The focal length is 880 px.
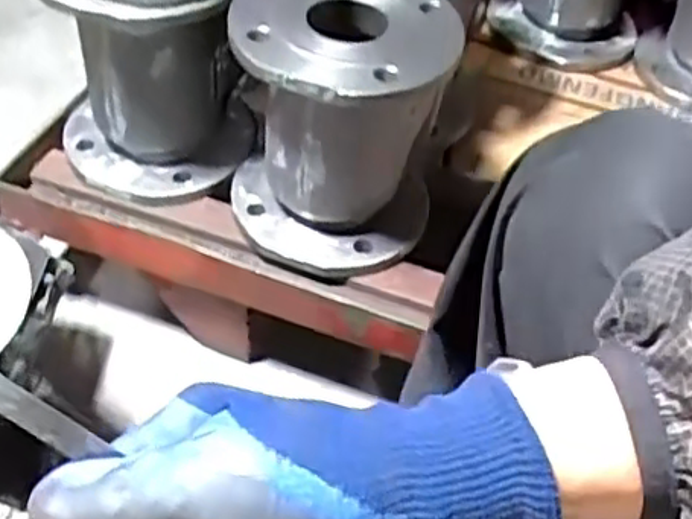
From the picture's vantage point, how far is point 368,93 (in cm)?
61.2

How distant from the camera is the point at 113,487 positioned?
0.812ft

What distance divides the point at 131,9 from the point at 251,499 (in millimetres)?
489

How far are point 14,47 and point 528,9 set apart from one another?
645mm

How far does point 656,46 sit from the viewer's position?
1.00m

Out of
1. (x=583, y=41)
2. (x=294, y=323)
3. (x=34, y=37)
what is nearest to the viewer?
(x=294, y=323)

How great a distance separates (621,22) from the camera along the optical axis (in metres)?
1.04

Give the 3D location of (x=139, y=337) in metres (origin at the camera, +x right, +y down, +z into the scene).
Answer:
(-0.200, 0.075, 0.856)

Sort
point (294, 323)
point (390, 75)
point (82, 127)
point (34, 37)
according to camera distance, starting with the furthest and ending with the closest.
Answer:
point (34, 37) > point (82, 127) > point (294, 323) > point (390, 75)

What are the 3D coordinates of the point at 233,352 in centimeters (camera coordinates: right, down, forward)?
(-10.7, 8.9, 84.3)

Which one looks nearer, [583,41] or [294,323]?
[294,323]

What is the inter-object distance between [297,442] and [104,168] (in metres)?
0.61

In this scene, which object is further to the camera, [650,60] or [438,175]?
[650,60]

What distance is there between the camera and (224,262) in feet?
2.38

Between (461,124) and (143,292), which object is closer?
(143,292)

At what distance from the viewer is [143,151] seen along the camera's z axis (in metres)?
0.81

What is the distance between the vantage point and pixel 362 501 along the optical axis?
0.802 feet

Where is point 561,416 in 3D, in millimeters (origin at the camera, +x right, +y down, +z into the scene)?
(66, 48, 268)

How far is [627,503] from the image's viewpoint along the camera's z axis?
269mm

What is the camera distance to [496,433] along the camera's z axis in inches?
10.16

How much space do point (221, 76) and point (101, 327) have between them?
27.1 centimetres

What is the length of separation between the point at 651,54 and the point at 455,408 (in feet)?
2.78

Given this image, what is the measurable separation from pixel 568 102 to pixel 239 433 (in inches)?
32.30
